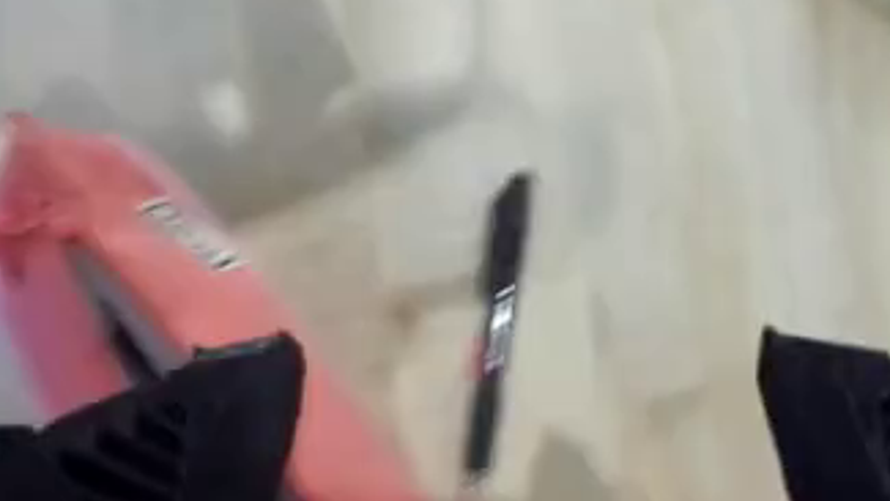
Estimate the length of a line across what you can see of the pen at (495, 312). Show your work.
Physical size ~ 12.7 cm
Opposite edges: (471, 480), (515, 177)
Size in the image = sqrt((515 - 471)**2 + (480 - 177)**2) = 306 px
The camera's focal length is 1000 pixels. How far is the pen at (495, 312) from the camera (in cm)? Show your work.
Distance from the camera = focal length * physical size / size in the image = 1000 * 12.7 / 306 = 41.5 cm
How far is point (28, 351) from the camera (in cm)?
32.0
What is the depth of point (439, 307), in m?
0.42
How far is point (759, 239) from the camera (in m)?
0.46
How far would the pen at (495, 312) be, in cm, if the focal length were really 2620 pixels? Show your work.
Distance from the camera = focal length * physical size / size in the image = 2620 * 12.7 / 306 = 108.7 cm
